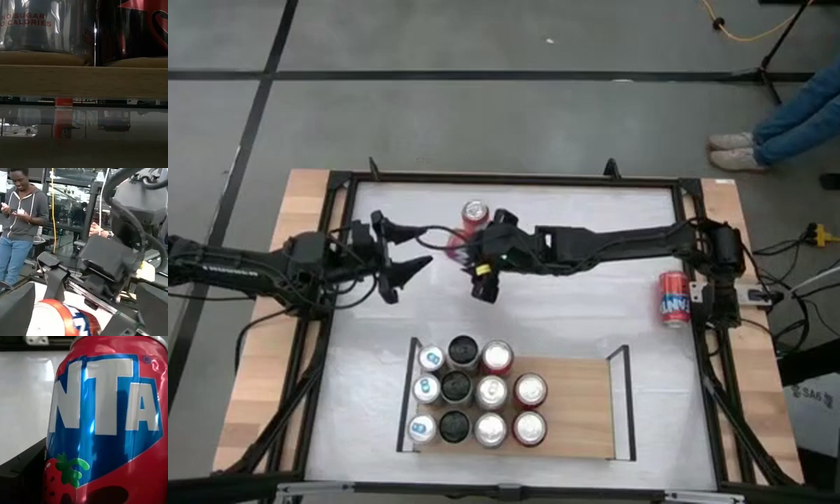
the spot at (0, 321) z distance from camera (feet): 0.2
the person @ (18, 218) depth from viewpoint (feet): 5.6
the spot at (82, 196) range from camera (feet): 11.5
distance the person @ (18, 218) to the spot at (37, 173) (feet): 6.1
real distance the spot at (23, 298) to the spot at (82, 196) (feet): 11.8
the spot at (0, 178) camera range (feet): 9.3
